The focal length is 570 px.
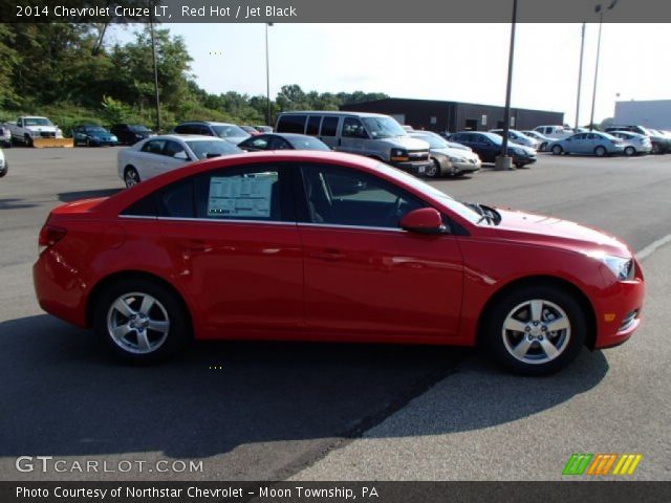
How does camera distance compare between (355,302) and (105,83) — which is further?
(105,83)

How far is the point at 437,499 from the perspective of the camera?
283 centimetres

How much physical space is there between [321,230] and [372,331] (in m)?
0.83

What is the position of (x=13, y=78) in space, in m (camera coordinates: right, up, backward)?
(-30.11, 16.21, -53.56)

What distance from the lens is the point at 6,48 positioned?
51344mm

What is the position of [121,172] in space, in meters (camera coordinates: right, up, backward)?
(-5.49, 2.03, -14.67)

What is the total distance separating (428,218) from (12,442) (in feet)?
9.56

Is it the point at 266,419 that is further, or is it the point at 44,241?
the point at 44,241

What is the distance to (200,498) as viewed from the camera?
2.86m

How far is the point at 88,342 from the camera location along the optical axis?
4820mm

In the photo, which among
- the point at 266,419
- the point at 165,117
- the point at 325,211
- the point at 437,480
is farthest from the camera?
the point at 165,117

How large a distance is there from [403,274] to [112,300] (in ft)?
7.12

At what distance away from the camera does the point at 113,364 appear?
4.39 meters

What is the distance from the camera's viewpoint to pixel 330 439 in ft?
11.0

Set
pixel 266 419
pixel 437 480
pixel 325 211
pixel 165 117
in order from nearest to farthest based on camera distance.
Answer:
pixel 437 480
pixel 266 419
pixel 325 211
pixel 165 117

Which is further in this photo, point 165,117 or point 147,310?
point 165,117

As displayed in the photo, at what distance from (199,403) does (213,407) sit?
0.11 m

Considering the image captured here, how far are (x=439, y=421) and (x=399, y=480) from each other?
26.8 inches

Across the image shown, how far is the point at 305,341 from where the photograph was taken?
4461 millimetres

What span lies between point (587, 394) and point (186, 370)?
287 cm

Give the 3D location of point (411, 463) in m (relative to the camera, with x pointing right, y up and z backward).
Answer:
(0.41, -1.16, -3.12)

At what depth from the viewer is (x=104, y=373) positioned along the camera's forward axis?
423 cm

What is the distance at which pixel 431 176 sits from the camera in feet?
65.6
